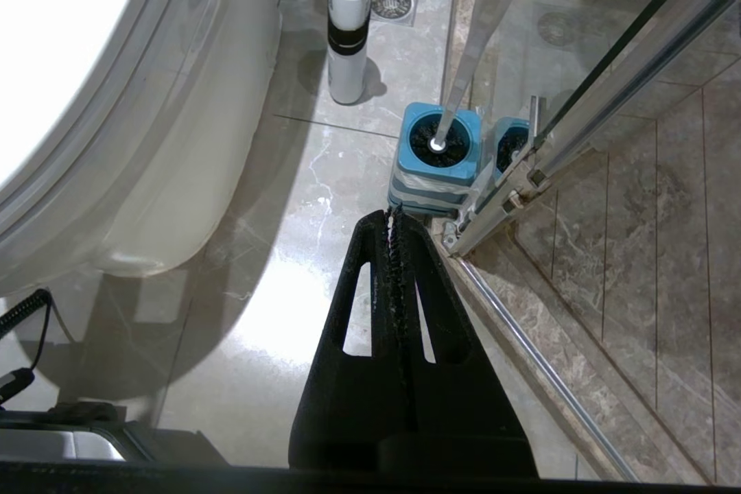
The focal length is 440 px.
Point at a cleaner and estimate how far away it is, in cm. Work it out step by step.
Position in the image: (350, 45)
Opposite edges: (328, 52), (366, 52)
Apparent size = 366 - 328 = 38 px
True size ≈ 5.2 cm
Distance = focal length × true size / apparent size = 440 × 5.2 / 38 = 60.2 cm
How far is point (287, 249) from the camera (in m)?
0.66
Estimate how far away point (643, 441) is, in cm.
54.9
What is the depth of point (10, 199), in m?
0.26
